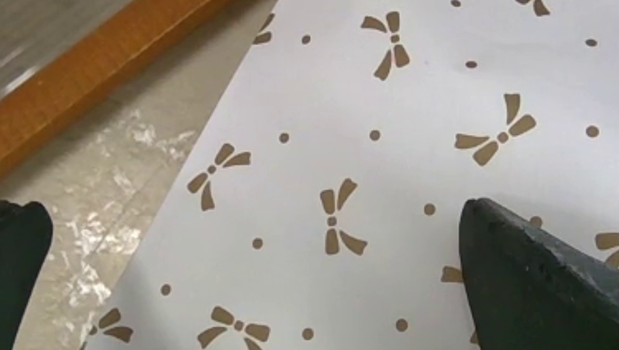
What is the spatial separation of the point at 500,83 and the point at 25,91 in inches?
6.46

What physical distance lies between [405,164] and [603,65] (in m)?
0.051

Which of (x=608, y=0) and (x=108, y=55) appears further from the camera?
(x=108, y=55)

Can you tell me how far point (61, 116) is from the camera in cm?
24.1

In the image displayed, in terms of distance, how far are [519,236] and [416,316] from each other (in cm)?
3.9

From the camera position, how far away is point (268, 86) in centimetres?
18.0

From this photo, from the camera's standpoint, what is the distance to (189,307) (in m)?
0.169

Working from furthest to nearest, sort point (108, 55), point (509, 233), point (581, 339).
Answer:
point (108, 55), point (509, 233), point (581, 339)

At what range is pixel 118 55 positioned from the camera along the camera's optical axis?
243 millimetres

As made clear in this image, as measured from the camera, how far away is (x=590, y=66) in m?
0.162

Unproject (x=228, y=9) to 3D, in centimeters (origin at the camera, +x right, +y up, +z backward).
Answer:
(-3.2, 6.5, -27.2)

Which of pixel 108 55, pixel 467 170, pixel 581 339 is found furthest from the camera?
pixel 108 55

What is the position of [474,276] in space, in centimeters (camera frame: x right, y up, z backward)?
(3.2, -1.9, -14.2)

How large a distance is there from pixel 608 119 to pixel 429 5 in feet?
0.162

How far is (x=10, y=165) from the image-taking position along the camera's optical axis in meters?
0.243

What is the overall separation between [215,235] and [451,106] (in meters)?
0.063

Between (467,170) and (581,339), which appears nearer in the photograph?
(581,339)

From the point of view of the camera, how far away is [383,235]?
159mm

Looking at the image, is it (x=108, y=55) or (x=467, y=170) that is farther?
(x=108, y=55)

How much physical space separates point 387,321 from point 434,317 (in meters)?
0.010

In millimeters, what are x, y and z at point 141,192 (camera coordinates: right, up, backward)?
(-62, -6, -262)

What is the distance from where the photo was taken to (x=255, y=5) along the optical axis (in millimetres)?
272

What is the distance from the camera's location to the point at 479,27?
17.1 centimetres
